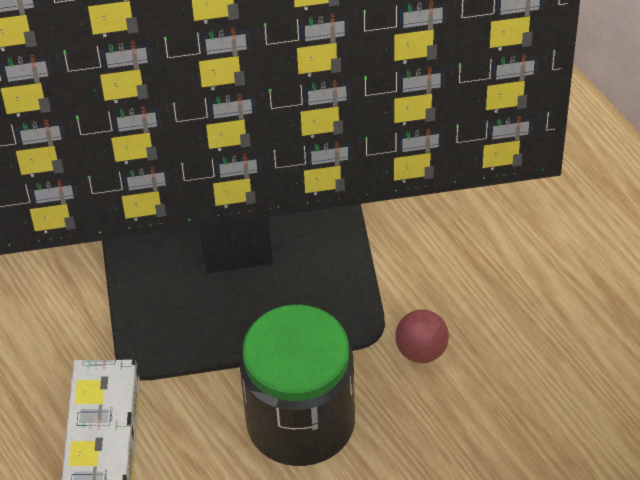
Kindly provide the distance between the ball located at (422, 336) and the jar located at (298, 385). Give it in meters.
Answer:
0.15m
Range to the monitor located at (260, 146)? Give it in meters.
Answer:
1.52m
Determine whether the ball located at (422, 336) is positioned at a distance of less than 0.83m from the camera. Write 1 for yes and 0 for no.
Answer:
0
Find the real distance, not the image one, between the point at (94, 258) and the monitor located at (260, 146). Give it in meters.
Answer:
0.23m
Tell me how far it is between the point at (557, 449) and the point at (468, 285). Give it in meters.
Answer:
0.17m
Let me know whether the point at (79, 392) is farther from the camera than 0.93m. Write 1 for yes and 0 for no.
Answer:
1
